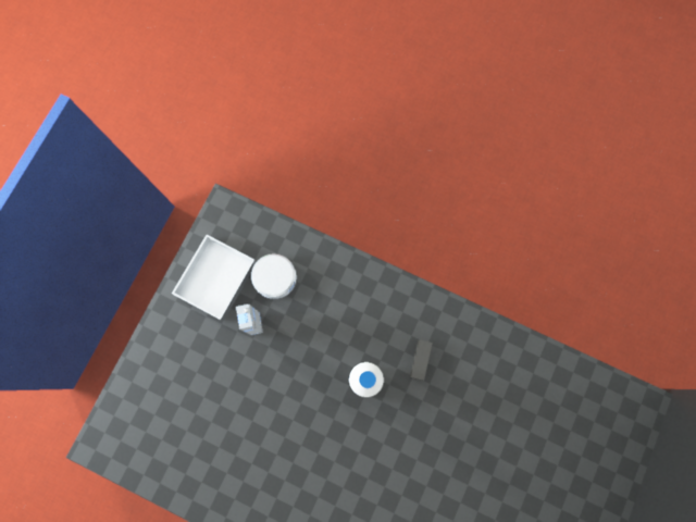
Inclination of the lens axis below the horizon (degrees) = 78
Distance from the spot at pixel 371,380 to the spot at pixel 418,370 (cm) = 15.2
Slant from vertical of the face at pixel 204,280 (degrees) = 90
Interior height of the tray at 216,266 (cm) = 3.0
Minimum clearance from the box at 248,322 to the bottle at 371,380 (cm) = 19.0
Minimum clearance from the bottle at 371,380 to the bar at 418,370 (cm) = 5.7
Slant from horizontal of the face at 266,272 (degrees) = 0
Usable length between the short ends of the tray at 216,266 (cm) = 12.7
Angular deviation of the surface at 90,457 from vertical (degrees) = 90
